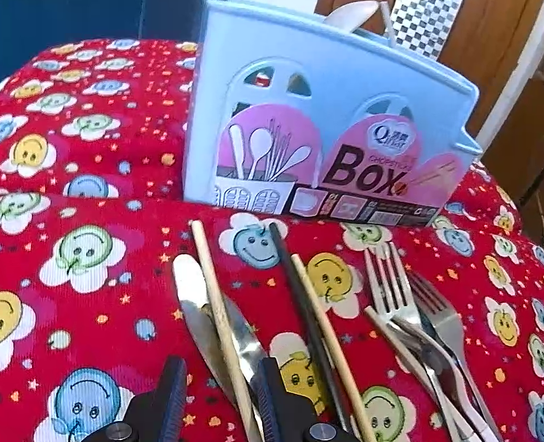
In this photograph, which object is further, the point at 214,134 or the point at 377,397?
the point at 214,134

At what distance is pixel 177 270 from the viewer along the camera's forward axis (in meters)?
0.145

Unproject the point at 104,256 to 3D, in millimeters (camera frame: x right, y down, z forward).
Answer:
(-76, 14, 142)

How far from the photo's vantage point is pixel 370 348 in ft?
0.482

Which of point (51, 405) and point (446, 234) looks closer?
point (51, 405)

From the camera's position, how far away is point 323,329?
0.143 meters

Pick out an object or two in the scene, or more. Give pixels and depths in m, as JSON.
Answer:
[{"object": "wooden chopstick", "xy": [227, 336], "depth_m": 0.124}, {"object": "knife", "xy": [201, 320], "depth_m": 0.132}, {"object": "blue utensil box", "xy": [320, 132], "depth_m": 0.163}]

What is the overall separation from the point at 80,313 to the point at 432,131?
0.200m

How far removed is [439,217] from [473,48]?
4.403 ft

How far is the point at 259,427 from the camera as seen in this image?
10.6cm

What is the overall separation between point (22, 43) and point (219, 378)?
70.2cm

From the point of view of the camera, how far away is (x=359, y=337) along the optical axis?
14.9cm

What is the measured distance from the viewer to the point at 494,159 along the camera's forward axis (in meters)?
1.195

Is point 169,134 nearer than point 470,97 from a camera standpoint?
No

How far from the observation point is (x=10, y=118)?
0.197 metres

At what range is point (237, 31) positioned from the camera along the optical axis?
5.06 inches

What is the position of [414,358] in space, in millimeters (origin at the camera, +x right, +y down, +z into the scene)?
(71, 63, 146)

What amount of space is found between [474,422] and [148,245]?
7.23 inches
